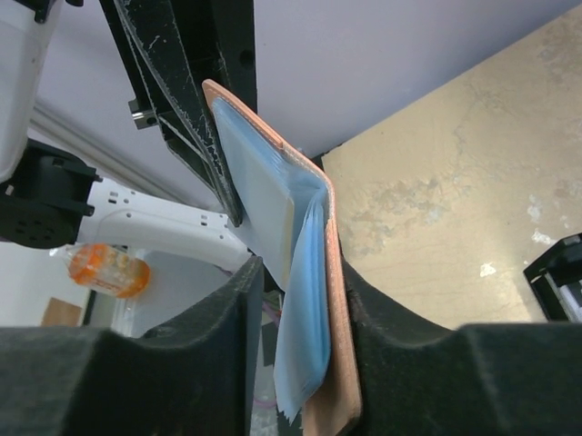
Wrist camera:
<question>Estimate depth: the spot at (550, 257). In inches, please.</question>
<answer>about 13.5 in</answer>
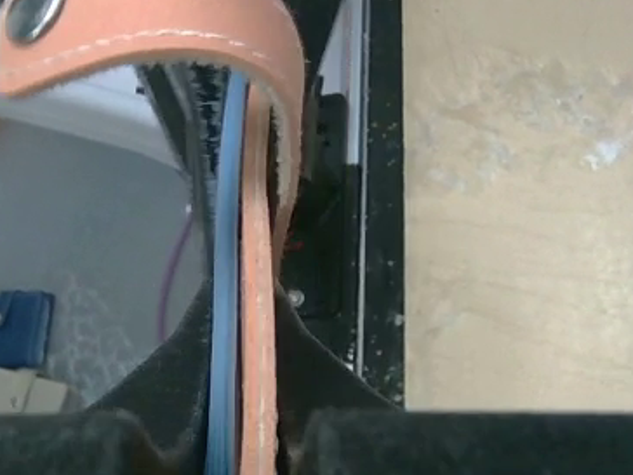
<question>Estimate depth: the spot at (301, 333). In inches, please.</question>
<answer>about 4.2 in</answer>
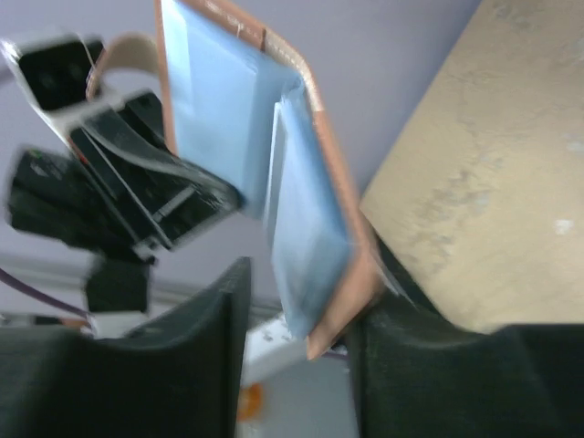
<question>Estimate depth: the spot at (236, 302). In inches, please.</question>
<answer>about 4.9 in</answer>
